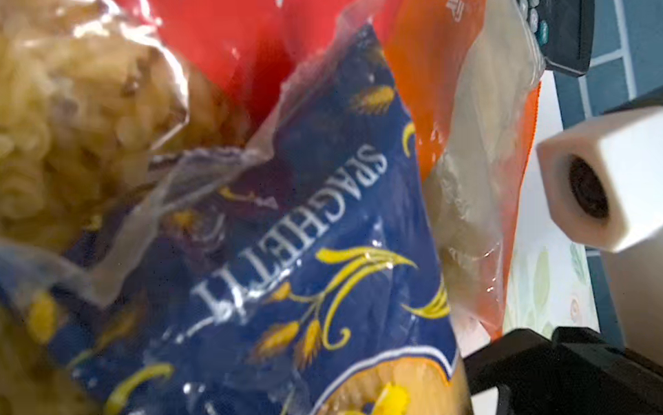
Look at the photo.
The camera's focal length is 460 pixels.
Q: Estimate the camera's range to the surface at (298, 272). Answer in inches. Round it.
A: 3
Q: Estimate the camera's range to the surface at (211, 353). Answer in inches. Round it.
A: 3
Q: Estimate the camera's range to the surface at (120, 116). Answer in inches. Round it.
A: 3
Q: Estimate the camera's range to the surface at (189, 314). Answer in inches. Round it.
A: 3
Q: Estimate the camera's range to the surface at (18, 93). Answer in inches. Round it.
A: 3
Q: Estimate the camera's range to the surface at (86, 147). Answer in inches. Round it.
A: 3
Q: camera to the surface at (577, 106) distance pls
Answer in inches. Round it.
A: 19
